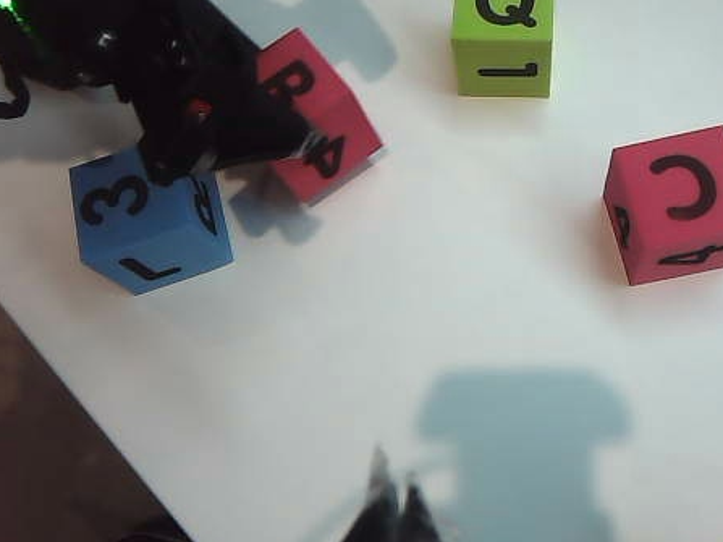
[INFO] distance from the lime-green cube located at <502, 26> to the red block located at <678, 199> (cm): 12.0
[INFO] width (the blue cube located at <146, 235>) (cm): 6.6
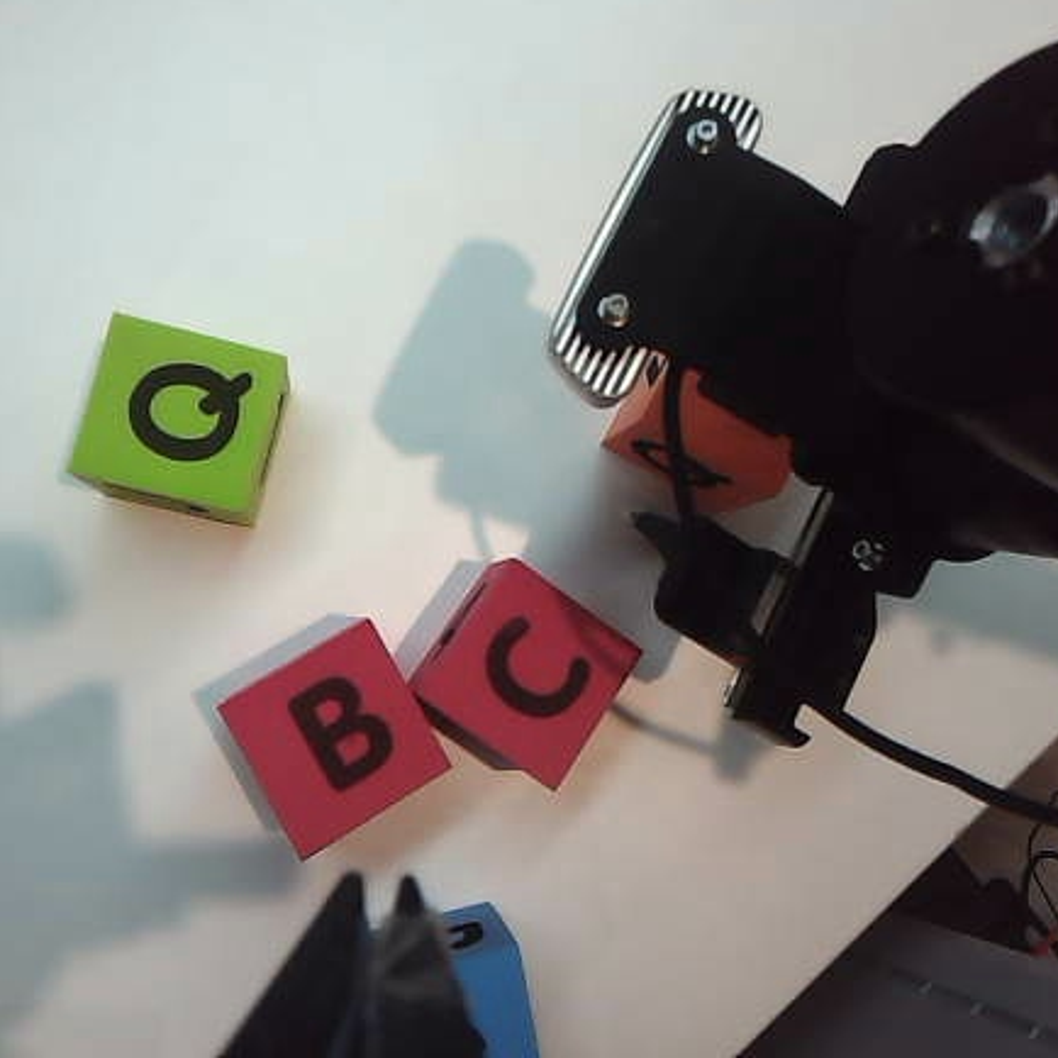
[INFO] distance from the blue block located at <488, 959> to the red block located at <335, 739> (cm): 7.6
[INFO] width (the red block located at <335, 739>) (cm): 4.9
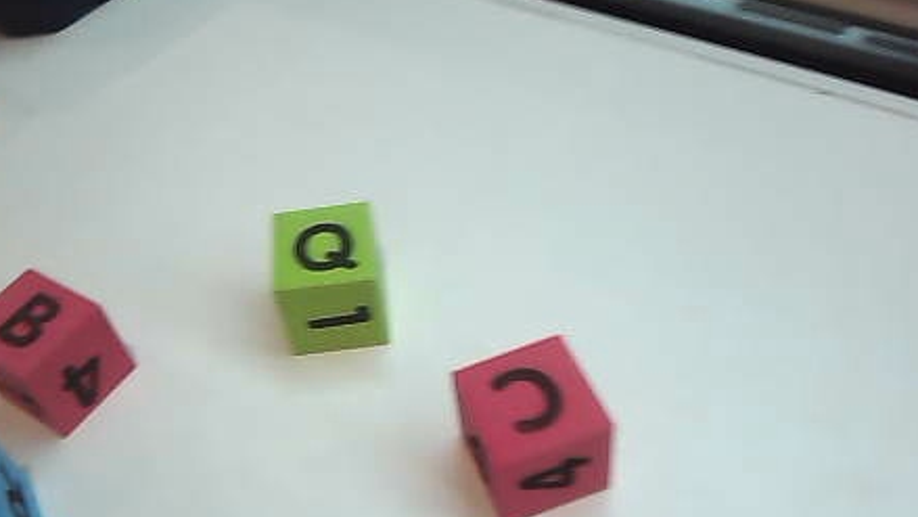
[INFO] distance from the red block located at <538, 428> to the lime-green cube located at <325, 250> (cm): 14.1
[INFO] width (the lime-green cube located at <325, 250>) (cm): 5.1
